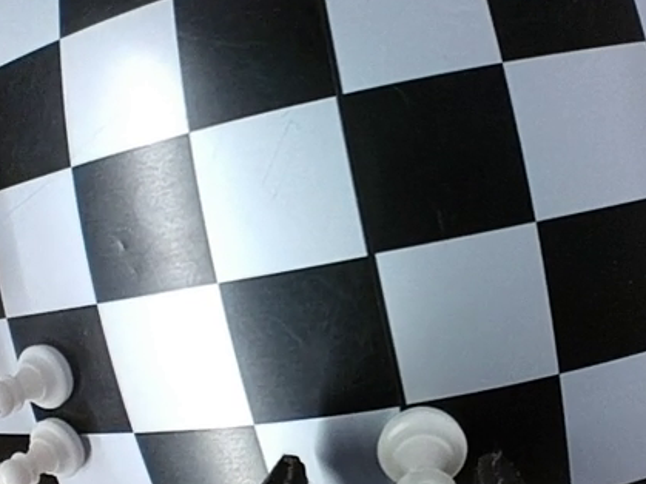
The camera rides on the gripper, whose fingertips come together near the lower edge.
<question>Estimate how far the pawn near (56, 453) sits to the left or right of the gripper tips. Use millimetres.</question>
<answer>left 81</answer>
